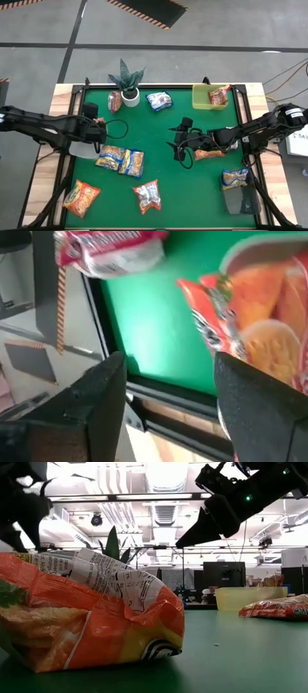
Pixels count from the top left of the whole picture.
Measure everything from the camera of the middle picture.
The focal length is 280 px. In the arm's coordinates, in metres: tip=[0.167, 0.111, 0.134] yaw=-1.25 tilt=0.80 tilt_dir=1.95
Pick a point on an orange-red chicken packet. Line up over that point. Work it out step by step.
Orange-red chicken packet: pixel (282, 320)
Where the gripper would land: (220, 335)
Error right in the picture ~ 0.017 m
Error up in the picture ~ 0.005 m
Picture right, in the arm's axes = (cos(yaw), sin(yaw)) = (cos(-1.25), sin(-1.25)) = (0.315, -0.949)
Picture up, in the arm's axes = (-sin(yaw), cos(yaw)) = (0.949, 0.315)
Move = error right * picture right + error up * picture up = 0.017 * (0.315, -0.949) + 0.005 * (0.949, 0.315) = (0.010, -0.015) m
New position = tip + move = (0.167, 0.111) + (0.010, -0.015) = (0.177, 0.096) m
Length of the move = sqrt(0.010**2 + (-0.015)**2) = 0.018 m
Lined up before the move (within 0.02 m)? 0.018 < 0.02, so yes
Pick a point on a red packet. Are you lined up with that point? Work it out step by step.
Red packet: pixel (110, 238)
Where the gripper would land: (220, 335)
Error right in the picture ~ -0.123 m
Error up in the picture ~ 0.030 m
Picture right, in the arm's axes = (cos(yaw), sin(yaw)) = (cos(-1.25), sin(-1.25)) = (0.315, -0.949)
Picture up, in the arm's axes = (-sin(yaw), cos(yaw)) = (0.949, 0.315)
Move = error right * picture right + error up * picture up = -0.123 * (0.315, -0.949) + 0.030 * (0.949, 0.315) = (-0.010, 0.126) m
New position = tip + move = (0.167, 0.111) + (-0.010, 0.126) = (0.157, 0.237) m
Length of the move = sqrt((-0.010)**2 + 0.126**2) = 0.126 m
Lined up (within 0.02 m)? 0.126 >= 0.02, so no
